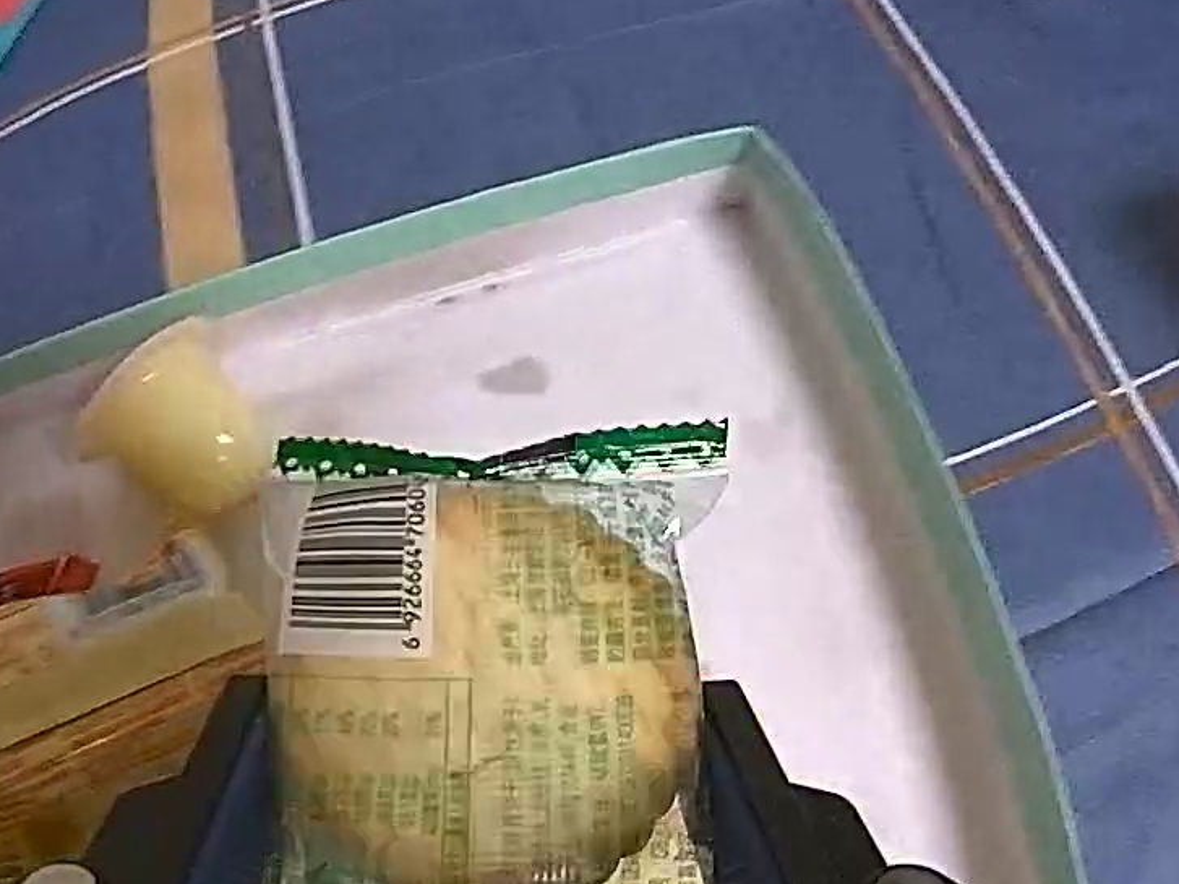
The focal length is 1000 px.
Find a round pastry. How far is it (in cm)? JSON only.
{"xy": [485, 769], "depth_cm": 10.8}
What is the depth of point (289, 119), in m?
0.313
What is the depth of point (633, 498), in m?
0.124
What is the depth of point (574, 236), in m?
0.266
